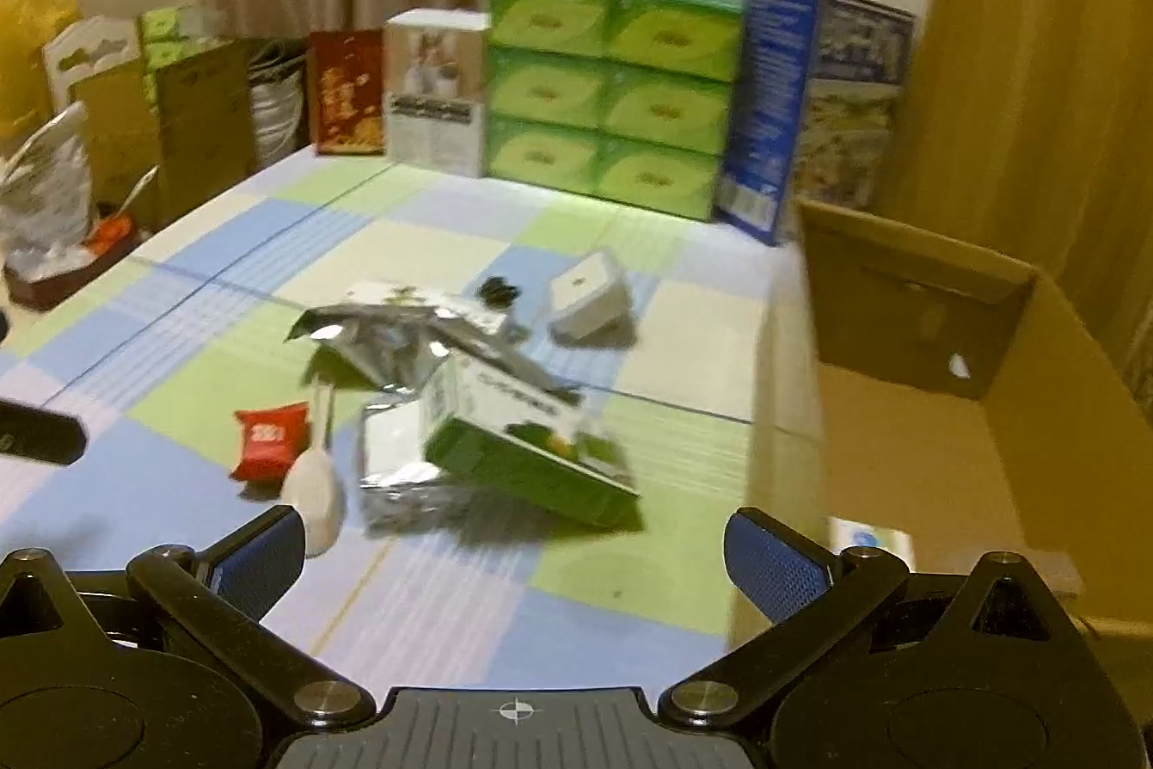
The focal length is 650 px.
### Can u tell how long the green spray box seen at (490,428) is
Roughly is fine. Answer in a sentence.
I make the green spray box seen at (490,428) about 12 cm.

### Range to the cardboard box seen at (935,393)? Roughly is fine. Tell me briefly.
Looks like 44 cm.

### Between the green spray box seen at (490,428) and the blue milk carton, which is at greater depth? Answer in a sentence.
The blue milk carton is the more distant one.

